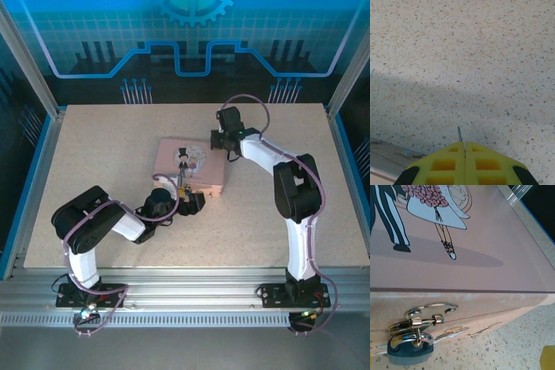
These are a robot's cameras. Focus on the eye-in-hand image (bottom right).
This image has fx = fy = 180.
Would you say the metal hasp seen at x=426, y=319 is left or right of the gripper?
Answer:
Confirmed: left.
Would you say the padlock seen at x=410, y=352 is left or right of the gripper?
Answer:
Confirmed: left.
